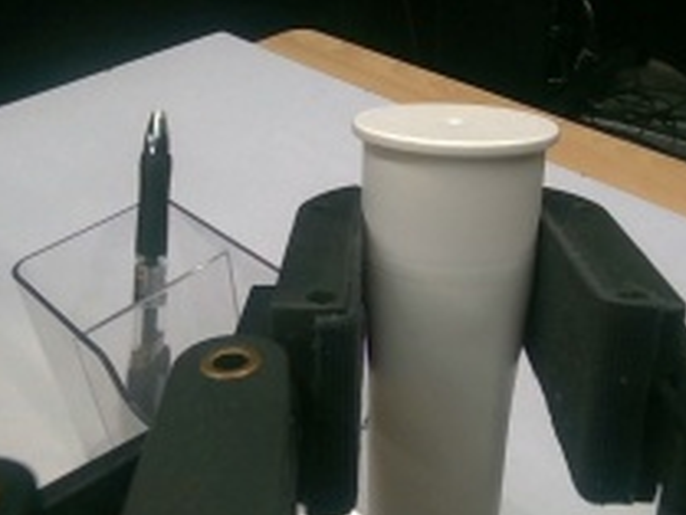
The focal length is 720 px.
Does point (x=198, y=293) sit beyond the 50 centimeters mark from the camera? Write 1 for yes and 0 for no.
0
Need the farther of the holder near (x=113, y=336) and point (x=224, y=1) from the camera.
point (x=224, y=1)
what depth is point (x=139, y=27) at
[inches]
approximately 44.7 inches
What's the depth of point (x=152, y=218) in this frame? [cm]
approximately 26.6 centimeters
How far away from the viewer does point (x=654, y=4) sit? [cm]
approximately 190.3 centimeters
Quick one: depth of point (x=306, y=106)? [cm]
approximately 56.3 centimeters
